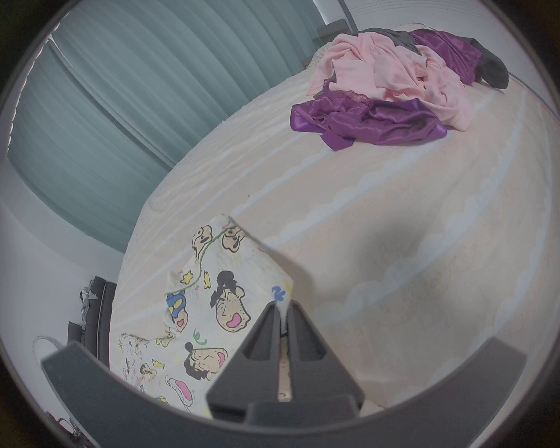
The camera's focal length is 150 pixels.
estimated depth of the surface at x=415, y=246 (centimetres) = 8
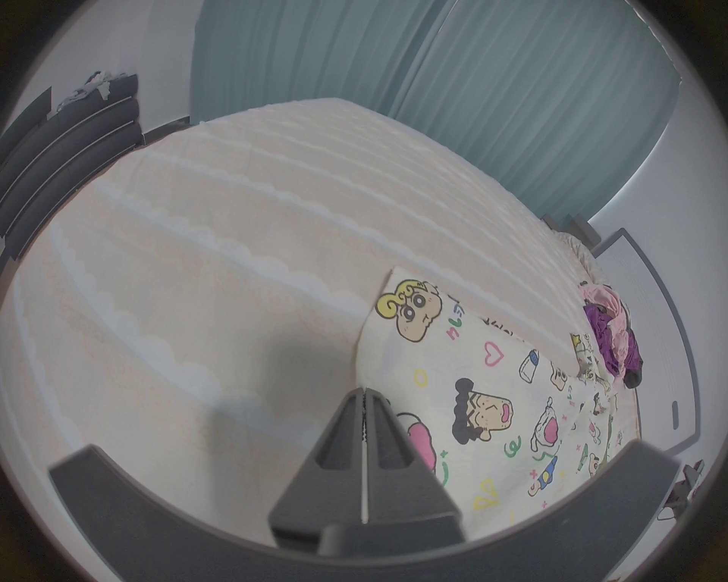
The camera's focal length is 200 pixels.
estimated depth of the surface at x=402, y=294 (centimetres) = 14
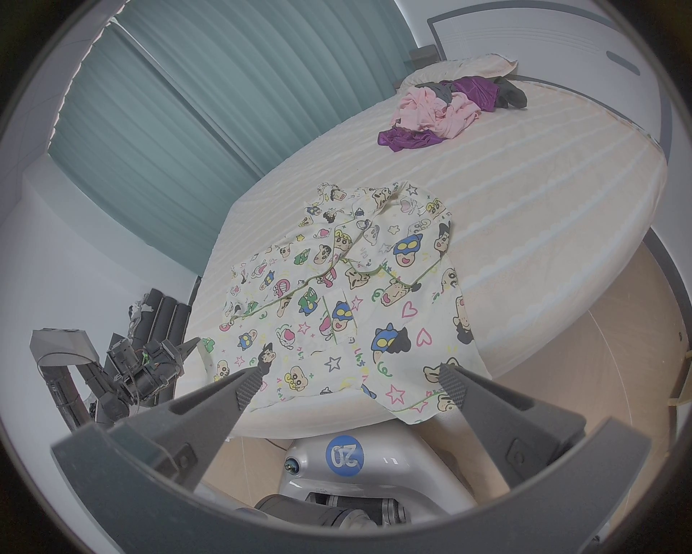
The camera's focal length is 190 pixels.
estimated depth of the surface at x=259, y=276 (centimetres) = 49
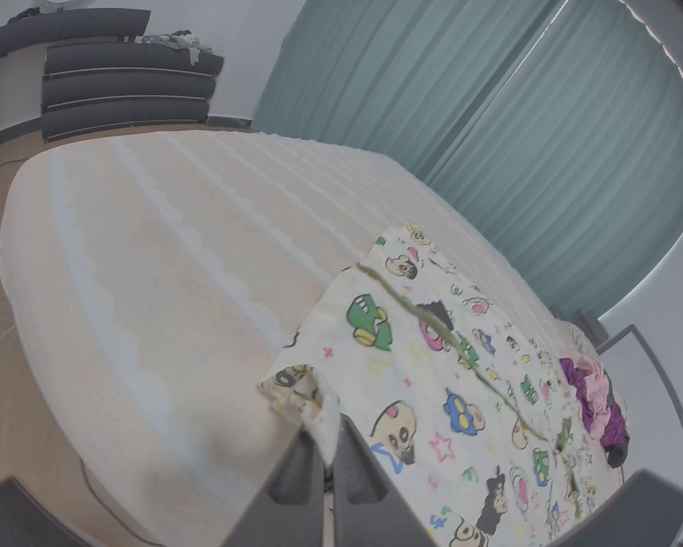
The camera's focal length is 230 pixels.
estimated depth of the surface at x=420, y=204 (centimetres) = 69
